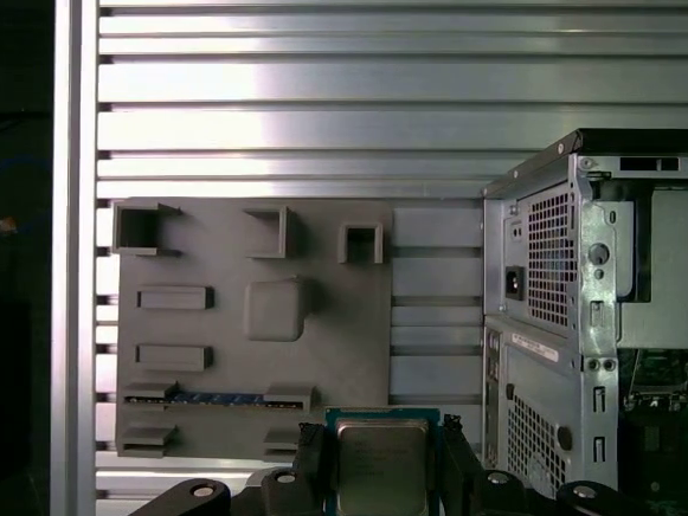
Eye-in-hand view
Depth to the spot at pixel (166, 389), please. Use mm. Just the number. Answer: 357
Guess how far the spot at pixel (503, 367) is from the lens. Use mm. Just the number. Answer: 311
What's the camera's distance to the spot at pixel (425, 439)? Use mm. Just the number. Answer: 144
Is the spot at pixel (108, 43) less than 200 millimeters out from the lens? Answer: No
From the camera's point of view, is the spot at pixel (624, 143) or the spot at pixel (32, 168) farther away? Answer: spot at pixel (32, 168)
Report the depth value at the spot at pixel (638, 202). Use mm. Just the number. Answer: 206
